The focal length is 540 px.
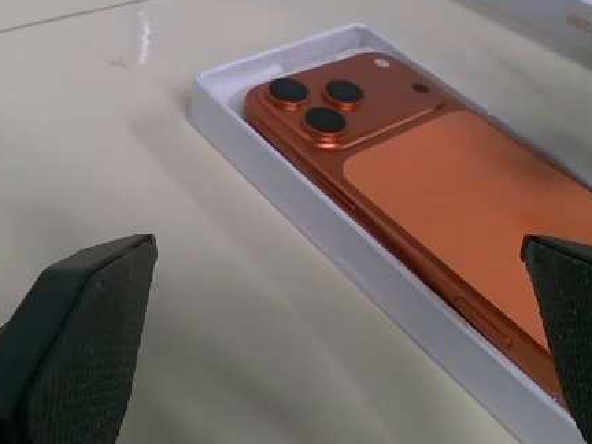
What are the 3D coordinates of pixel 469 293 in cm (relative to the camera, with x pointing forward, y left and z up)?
(14.5, -4.6, -1.9)

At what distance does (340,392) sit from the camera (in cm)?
13.8

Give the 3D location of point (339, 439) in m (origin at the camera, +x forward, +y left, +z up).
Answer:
(0.130, -0.010, -0.052)

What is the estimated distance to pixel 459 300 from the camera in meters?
0.146

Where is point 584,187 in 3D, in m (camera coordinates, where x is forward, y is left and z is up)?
(0.190, -0.101, 0.012)

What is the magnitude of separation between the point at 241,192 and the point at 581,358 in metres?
0.118

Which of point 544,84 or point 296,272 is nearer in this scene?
point 296,272

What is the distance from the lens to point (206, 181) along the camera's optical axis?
0.179 m

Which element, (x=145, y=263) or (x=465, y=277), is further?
(x=465, y=277)

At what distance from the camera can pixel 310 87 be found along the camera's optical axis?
0.199 metres

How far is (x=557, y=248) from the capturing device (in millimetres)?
93

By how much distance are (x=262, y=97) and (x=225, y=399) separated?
0.106 meters

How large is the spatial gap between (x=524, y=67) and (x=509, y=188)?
0.425 feet

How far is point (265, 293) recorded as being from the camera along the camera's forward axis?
6.04 inches

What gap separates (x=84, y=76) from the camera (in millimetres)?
200

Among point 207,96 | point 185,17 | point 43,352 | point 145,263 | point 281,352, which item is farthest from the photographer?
point 185,17

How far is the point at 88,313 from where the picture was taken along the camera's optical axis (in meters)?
0.072

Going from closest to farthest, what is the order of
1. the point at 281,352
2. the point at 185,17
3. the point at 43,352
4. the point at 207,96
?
1. the point at 43,352
2. the point at 281,352
3. the point at 207,96
4. the point at 185,17

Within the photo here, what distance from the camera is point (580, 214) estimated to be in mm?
178

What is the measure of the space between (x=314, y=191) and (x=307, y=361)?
5.1 centimetres

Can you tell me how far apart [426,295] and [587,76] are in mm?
210

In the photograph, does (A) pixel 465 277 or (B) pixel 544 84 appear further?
(B) pixel 544 84
